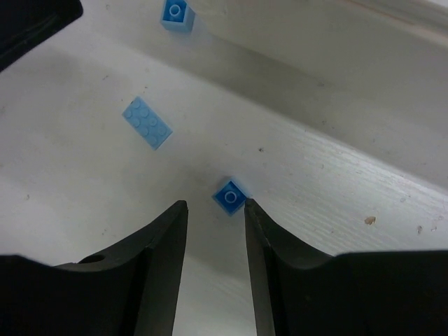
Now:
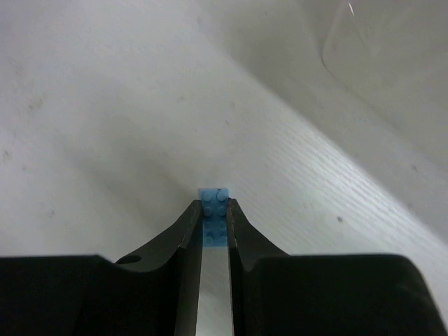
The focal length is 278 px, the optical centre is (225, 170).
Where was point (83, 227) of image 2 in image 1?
[54, 207]
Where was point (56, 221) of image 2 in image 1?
[33, 206]
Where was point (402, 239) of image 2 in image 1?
[326, 161]
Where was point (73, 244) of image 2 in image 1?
[49, 223]
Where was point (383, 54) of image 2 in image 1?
out of view
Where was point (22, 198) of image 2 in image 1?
[6, 193]
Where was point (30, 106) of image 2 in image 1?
out of view
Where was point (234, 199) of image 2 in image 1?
on the gripper
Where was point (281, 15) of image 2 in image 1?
out of view
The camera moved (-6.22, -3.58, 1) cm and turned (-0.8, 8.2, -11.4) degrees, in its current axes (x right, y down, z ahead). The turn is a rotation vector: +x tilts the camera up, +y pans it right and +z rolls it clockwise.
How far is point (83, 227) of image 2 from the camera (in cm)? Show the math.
Same point in image 1: (54, 207)
Lens distortion: small
With the camera's turn undone = (54, 207) rotated by (0.8, -8.2, 11.4) degrees = (-10, 164)
Disparity in x = -10 − 83 = -93 px
Pixels from centre = -10 − 225 = -235 px
Depth = (focal length × move right − pixels from centre × move ahead) ÷ disparity = (278 × (-6.22) − (-235) × 1) ÷ (-93) = (-1729.16 − (-235)) ÷ (-93) = -1494.16 ÷ (-93) = 16.1 cm
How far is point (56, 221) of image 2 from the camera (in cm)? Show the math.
Same point in image 1: (33, 206)
Lens distortion: small
With the camera's turn undone = (33, 206) rotated by (0.8, -8.2, 11.4) degrees = (-36, 159)
Disparity in x = -36 − 56 = -92 px
Pixels from centre = -36 − 225 = -261 px
Depth = (focal length × move right − pixels from centre × move ahead) ÷ disparity = (278 × (-6.22) − (-261) × 1) ÷ (-92) = (-1729.16 − (-261)) ÷ (-92) = -1468.16 ÷ (-92) = 16.0 cm
